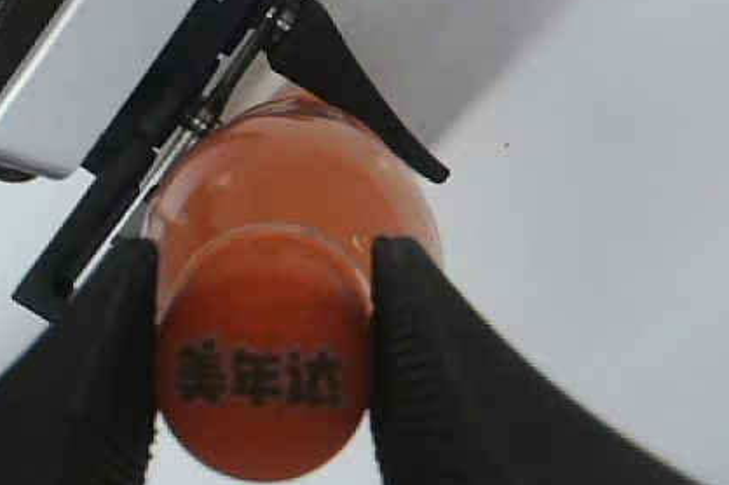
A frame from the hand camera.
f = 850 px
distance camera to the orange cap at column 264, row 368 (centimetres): 11.1
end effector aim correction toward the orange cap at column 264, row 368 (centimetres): 0.1 left; 0.1 down
